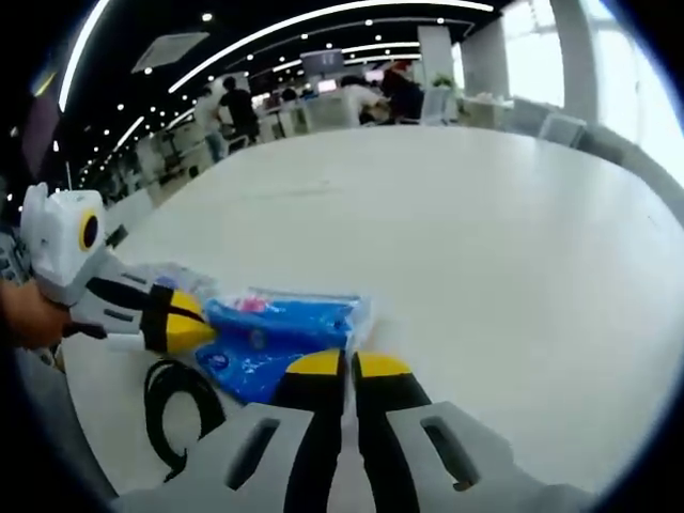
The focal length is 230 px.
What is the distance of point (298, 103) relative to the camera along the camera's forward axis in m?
3.320

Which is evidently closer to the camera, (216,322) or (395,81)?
(216,322)

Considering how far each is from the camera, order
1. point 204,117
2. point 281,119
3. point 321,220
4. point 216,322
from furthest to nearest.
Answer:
point 281,119 → point 204,117 → point 321,220 → point 216,322

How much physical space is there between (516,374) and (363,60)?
5443mm

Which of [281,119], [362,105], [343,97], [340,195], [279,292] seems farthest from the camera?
[281,119]

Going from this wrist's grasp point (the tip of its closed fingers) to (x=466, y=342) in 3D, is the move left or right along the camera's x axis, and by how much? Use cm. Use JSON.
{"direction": "right", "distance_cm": 7.9}

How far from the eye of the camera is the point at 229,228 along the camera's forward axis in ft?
1.143

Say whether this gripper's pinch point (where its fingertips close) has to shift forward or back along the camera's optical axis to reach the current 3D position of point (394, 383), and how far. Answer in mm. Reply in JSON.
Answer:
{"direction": "back", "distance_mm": 47}

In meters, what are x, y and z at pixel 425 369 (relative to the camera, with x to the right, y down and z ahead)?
(0.056, 0.082, 0.137)

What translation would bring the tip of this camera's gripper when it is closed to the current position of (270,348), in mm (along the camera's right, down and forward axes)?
(-63, 11, 13)

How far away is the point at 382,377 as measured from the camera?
0.280 feet

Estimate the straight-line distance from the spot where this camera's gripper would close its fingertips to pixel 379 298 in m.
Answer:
0.070

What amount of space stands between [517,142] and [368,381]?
852 millimetres

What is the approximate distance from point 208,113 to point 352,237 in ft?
11.817

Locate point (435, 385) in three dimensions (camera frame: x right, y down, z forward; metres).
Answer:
(0.060, 0.090, 0.126)

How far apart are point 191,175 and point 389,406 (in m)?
5.339

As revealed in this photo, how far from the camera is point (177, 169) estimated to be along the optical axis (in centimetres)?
392.3

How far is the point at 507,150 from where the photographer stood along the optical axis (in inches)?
18.46

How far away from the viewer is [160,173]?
3.724m

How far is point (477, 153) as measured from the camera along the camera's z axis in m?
0.450

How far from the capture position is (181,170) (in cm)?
395.3

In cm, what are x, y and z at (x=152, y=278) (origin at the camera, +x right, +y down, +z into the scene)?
(-30.7, 4.1, 26.0)

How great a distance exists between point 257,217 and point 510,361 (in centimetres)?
38.3

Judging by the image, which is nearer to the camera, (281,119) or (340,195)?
(340,195)

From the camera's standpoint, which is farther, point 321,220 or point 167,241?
point 167,241

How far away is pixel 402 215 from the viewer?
0.936 ft

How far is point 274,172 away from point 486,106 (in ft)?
9.514
